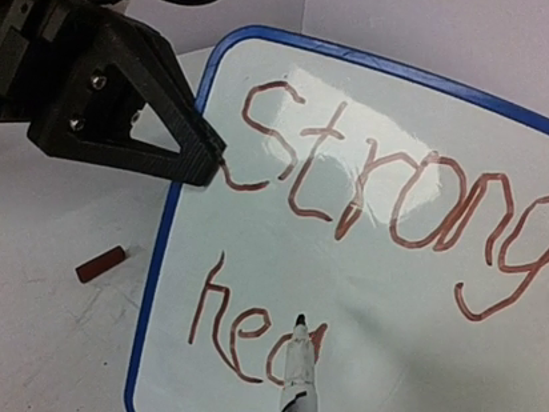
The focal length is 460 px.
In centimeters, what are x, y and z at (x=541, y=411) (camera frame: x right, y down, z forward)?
(10.2, 7.6, 14.1)

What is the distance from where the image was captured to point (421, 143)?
6.15 inches

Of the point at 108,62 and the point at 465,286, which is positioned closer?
the point at 465,286

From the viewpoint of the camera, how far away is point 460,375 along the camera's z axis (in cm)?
15.4

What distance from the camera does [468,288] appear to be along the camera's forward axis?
152mm

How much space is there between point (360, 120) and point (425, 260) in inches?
2.20

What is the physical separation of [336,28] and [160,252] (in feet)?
2.178

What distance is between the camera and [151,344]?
0.687 ft

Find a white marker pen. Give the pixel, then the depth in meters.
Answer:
(293, 399), 0.107 meters

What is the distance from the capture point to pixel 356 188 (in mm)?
167

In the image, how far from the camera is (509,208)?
14.5 centimetres

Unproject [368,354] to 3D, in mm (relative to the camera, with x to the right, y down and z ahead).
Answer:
(36, 57, 168)

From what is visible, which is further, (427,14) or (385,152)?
(427,14)

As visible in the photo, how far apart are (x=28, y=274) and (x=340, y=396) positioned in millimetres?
271

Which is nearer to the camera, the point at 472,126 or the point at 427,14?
the point at 472,126

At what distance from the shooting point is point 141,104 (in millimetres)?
216

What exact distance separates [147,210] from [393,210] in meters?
0.277

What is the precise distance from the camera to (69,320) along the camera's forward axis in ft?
0.977
